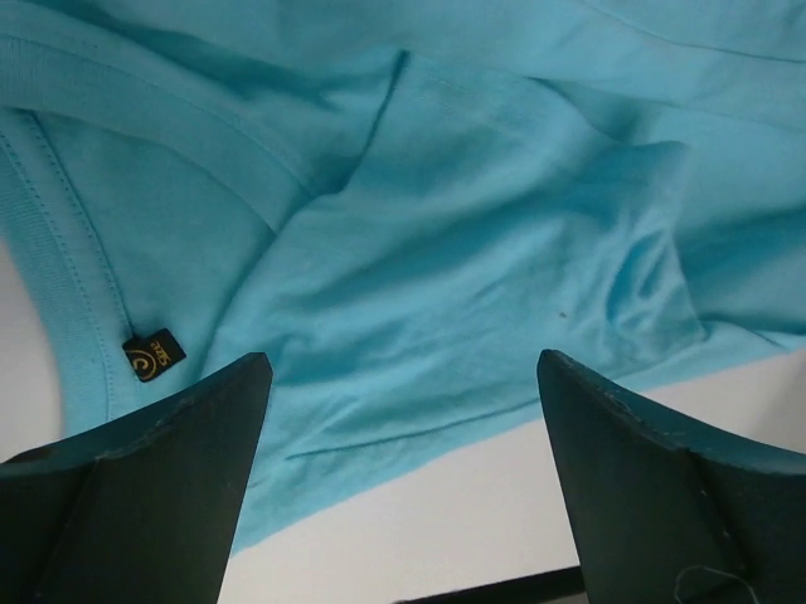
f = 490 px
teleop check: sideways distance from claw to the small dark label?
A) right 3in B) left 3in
B
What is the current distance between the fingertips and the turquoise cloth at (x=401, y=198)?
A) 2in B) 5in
A
